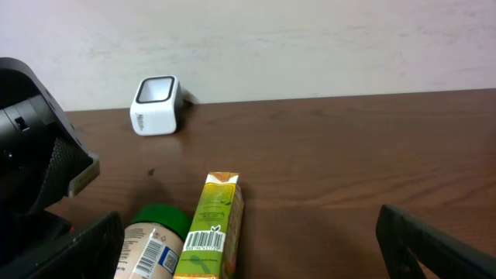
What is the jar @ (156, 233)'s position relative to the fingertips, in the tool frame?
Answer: left: 3.1 in, then down: 3.8 in, then forward: 3.7 in
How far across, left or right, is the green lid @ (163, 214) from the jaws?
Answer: left: 3.1 in
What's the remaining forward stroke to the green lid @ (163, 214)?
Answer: about 4.5 in
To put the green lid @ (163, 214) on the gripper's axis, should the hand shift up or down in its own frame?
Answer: down
